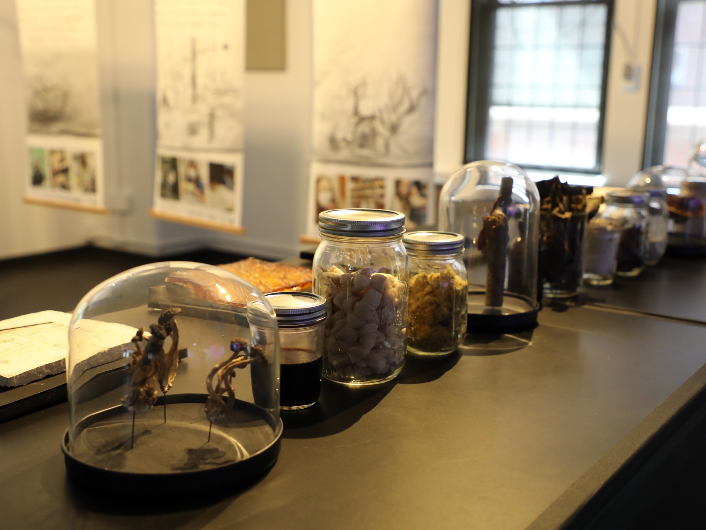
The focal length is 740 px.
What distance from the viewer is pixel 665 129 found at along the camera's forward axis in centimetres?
485

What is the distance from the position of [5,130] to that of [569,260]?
4.54 metres

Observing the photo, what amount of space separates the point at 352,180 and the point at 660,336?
2.55m

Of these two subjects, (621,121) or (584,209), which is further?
(621,121)

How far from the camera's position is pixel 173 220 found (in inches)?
170

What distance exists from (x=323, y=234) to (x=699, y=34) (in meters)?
4.66

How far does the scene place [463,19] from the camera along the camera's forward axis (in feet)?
17.6

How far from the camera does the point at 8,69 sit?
16.1 ft

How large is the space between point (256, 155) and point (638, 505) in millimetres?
4738

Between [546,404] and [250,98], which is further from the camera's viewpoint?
[250,98]

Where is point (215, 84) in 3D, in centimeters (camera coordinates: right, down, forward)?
(-68, -89, 368)

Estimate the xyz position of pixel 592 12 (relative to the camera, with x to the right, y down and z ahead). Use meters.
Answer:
(1.62, -1.71, 4.94)

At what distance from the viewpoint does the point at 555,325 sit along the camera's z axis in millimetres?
1195

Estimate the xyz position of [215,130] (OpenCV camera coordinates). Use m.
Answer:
(-0.71, -0.69, 3.83)

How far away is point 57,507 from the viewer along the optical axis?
0.62 meters

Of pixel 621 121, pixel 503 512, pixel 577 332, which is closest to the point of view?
pixel 503 512

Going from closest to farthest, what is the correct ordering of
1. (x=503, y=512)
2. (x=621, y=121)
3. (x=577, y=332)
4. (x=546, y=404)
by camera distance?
(x=503, y=512) → (x=546, y=404) → (x=577, y=332) → (x=621, y=121)

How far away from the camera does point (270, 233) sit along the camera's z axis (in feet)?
17.4

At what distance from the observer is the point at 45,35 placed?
4231 mm

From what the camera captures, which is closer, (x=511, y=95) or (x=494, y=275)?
(x=494, y=275)

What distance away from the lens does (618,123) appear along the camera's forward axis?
192 inches

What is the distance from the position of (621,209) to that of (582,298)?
28cm

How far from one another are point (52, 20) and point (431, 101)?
228 cm
